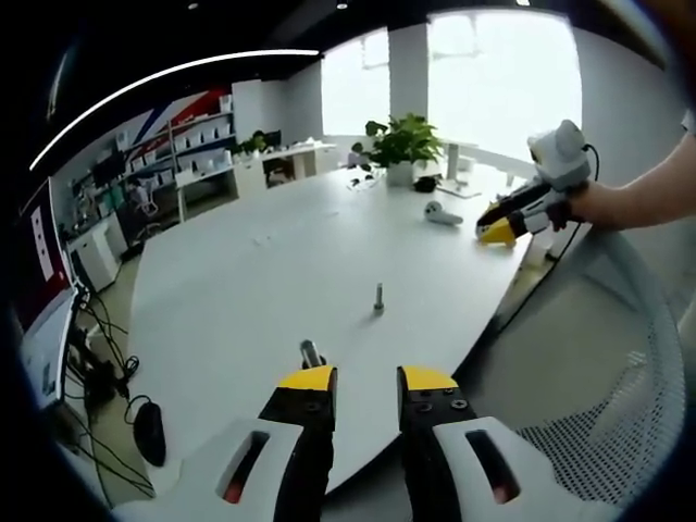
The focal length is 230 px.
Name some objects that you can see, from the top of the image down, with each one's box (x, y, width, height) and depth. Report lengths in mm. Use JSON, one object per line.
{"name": "green potted plant", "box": [365, 113, 78, 74], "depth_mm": 910}
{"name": "green potted plant", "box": [236, 130, 30, 27], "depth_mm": 2940}
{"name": "metal cylinder", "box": [446, 144, 13, 35], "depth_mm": 1067}
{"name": "white cabinet", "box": [314, 148, 24, 26], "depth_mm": 3587}
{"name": "white cabinet", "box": [234, 161, 32, 38], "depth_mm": 2733}
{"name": "white shelf", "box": [175, 163, 61, 26], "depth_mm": 2086}
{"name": "white handheld controller", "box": [424, 201, 39, 24], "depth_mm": 700}
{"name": "metal bolt", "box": [374, 283, 10, 29], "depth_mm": 392}
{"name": "metal cylinder", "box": [300, 339, 22, 29], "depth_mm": 273}
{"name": "metal bolt", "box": [450, 399, 19, 11], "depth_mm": 71}

